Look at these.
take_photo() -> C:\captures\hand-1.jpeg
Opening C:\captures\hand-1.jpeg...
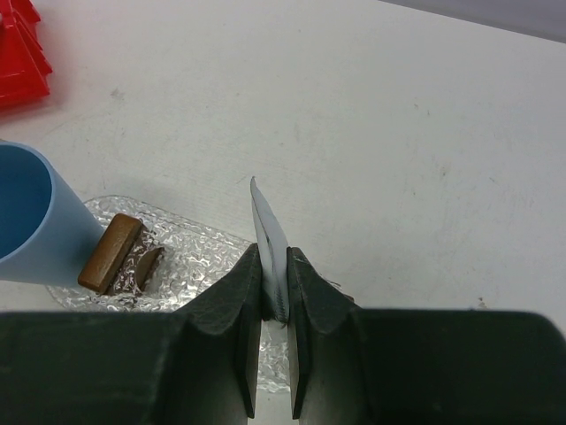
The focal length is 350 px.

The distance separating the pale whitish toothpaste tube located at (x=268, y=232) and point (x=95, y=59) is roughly 42.6 centimeters.
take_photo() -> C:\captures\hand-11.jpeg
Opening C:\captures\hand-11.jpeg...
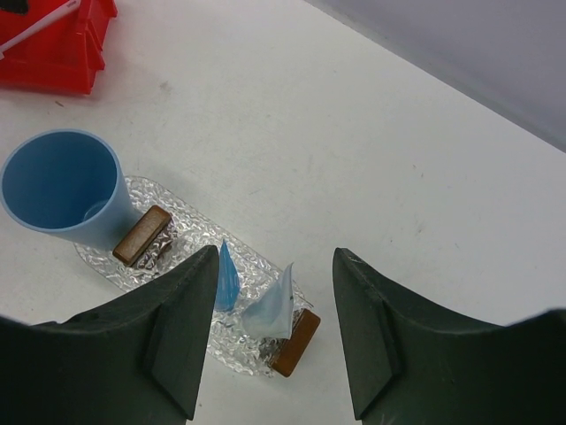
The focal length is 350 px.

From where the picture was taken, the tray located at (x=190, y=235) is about 39.8 centimeters away.
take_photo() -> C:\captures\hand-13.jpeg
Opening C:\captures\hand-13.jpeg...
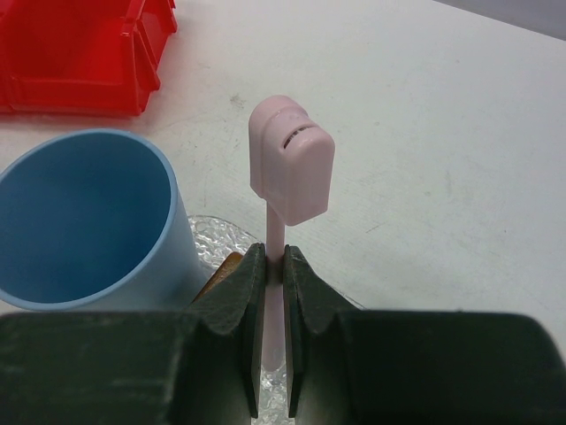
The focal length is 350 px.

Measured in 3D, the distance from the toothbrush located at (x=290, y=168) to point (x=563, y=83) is 41.8 centimeters.
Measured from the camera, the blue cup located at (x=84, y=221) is 20.3 centimeters away.
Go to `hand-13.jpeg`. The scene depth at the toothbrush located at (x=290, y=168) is 8.0 centimeters.
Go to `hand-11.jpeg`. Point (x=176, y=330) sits 8.8 centimeters from the camera.
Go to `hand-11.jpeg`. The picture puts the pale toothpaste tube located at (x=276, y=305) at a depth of 23.1 centimeters.
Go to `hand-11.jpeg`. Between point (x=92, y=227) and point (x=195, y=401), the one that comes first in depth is point (x=195, y=401).
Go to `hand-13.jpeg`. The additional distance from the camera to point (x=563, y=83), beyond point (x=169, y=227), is 21.1 centimeters.
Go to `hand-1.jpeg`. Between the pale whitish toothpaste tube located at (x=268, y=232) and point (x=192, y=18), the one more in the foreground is the pale whitish toothpaste tube located at (x=268, y=232).
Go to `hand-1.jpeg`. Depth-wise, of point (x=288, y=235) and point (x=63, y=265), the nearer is point (x=63, y=265).
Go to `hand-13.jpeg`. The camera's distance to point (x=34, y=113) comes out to 34.7 centimeters.
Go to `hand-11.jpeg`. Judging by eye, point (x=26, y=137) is 40.7 centimeters from the camera.
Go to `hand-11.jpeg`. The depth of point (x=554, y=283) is 45.8 centimeters.
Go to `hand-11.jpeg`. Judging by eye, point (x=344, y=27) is 54.1 centimeters from the camera.
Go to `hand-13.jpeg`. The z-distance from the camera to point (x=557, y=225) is 28.4 centimeters.
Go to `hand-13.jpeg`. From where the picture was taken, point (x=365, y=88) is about 35.8 centimeters away.
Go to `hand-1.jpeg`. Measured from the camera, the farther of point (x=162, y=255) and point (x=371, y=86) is point (x=371, y=86).
